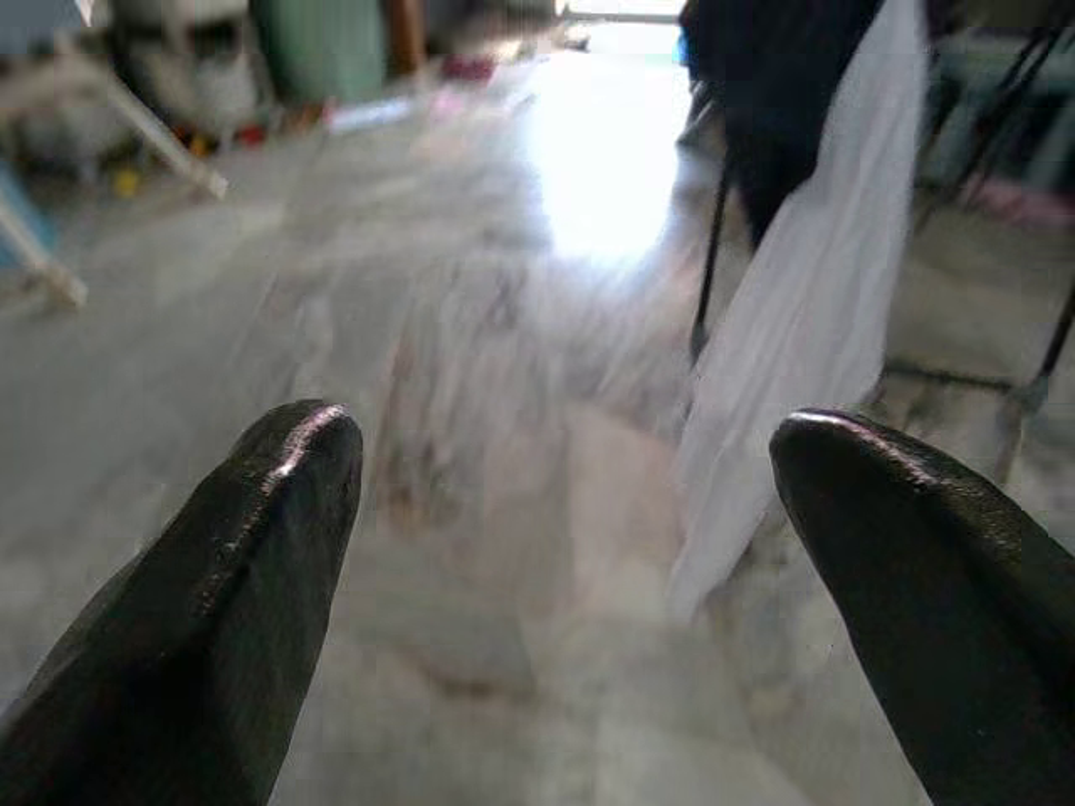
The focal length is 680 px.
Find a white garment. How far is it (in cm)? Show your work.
Location: (797, 343)
Edges: (743, 281), (882, 352)
Size in pixels = √((882 - 743)² + (352 - 281)²) = 156 px
True size ≈ 11.9 cm
Depth = focal length · true size / size in pixels = 680 · 11.9 / 156 = 51.9 cm
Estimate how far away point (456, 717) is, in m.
0.807
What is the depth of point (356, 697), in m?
0.822
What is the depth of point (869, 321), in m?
0.505
